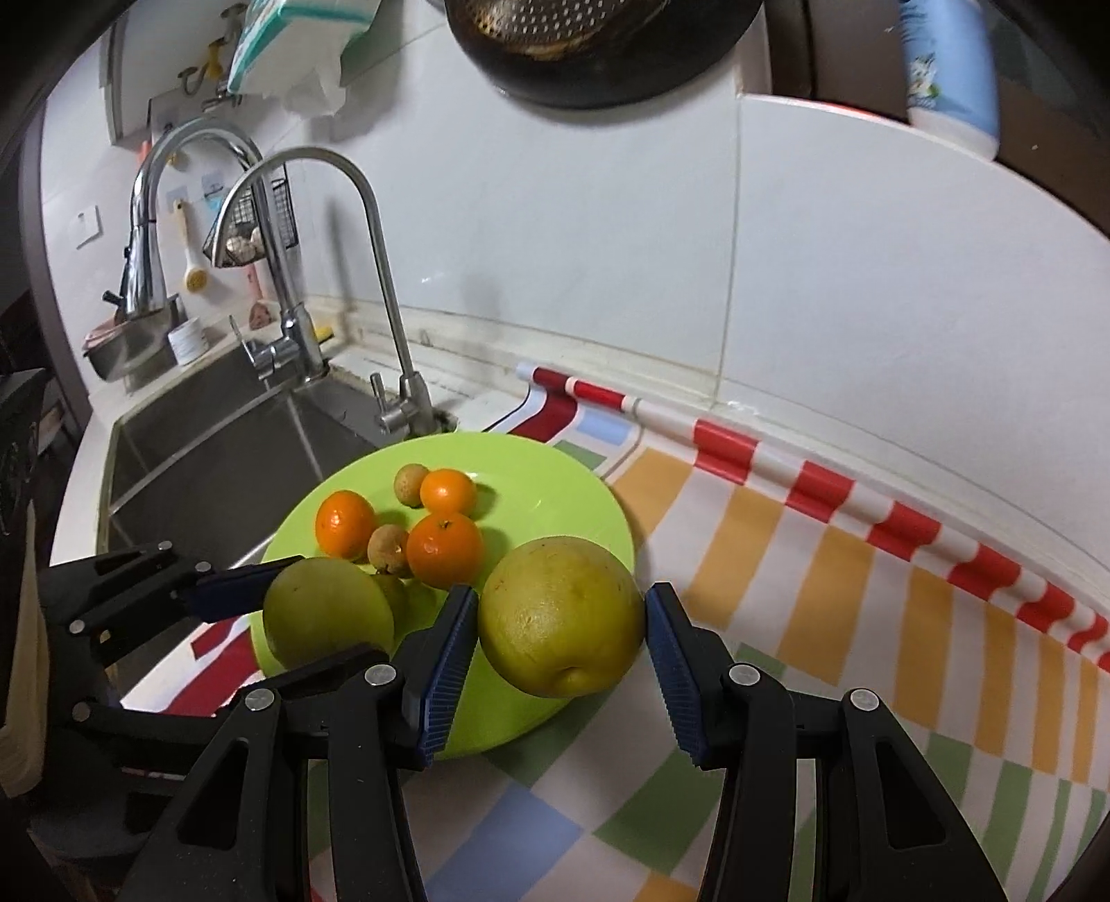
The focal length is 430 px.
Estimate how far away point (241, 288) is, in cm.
75.0
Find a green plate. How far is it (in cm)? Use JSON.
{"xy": [533, 490], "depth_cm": 26.5}
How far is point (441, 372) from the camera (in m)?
0.431
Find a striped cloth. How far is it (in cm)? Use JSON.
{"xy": [591, 806], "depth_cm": 13.5}
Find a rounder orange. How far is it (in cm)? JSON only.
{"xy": [345, 518], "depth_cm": 21.5}
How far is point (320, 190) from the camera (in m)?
0.419
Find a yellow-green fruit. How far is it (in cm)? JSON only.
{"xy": [560, 608], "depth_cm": 10.3}
